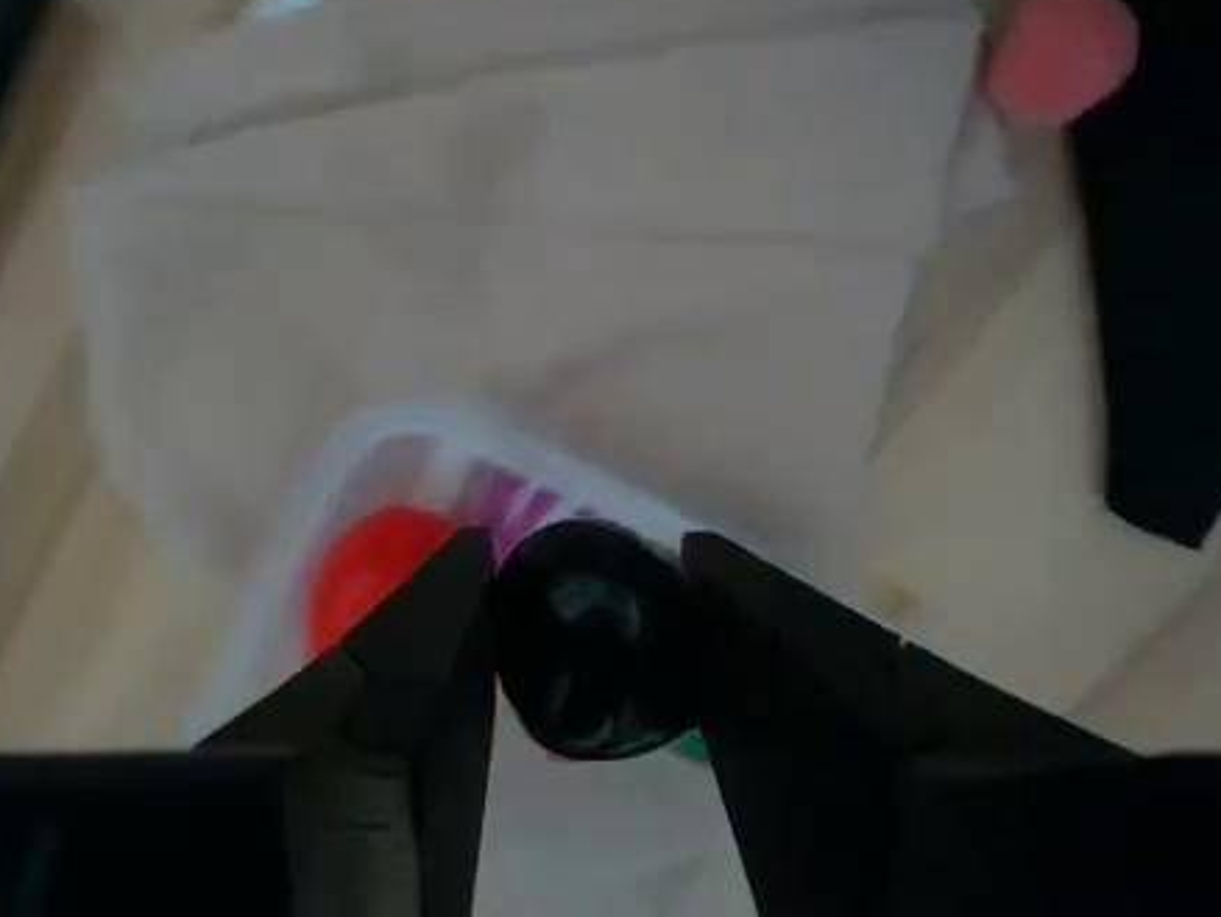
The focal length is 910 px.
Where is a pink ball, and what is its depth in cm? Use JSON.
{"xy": [1063, 45], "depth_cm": 21.4}
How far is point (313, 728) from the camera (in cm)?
6.1
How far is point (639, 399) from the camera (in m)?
0.266
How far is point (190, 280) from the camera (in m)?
0.254
